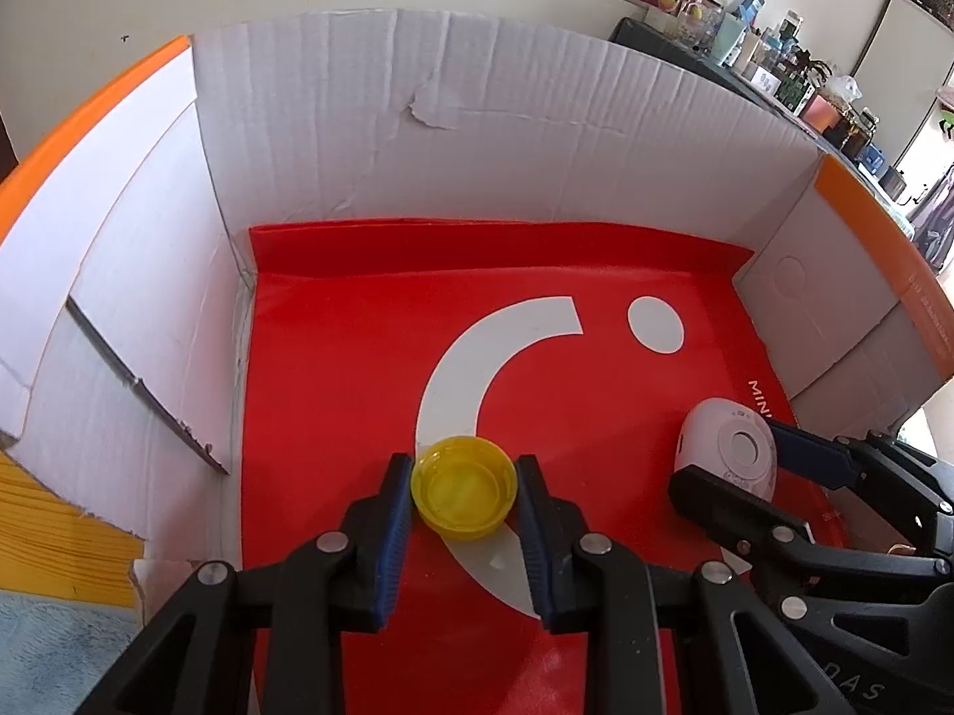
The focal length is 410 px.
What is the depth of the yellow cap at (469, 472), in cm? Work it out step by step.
Physical size ≈ 3.1 cm
Opposite edges: (439, 533), (486, 440)
Size in pixels = √((486 - 439)² + (533 - 440)²) = 104 px
Depth = focal length · physical size / size in pixels = 410 · 3.1 / 104 = 12.2 cm
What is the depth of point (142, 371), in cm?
7.1
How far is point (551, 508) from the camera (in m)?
0.092
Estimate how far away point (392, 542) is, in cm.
8.1
